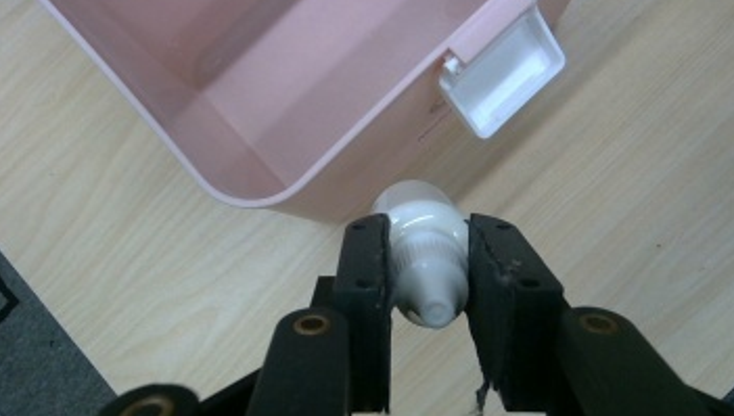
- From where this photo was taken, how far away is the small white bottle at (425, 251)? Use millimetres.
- 94 millimetres.
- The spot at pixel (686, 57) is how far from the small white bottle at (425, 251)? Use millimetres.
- 268 millimetres.
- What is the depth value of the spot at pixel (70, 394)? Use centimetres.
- 93.1 centimetres.
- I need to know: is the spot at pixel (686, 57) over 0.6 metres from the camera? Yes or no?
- No.
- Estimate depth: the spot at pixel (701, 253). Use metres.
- 0.253 metres.
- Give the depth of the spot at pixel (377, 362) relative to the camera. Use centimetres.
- 7.4 centimetres.
